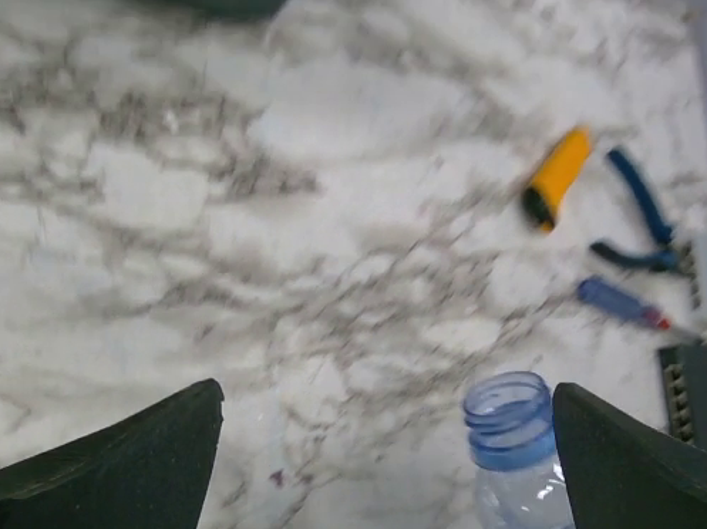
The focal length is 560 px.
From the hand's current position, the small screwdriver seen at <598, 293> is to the right.
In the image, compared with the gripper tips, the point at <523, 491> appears lower.
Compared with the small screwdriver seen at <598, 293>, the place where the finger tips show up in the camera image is lower.
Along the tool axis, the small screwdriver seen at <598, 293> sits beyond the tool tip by 243 millimetres.
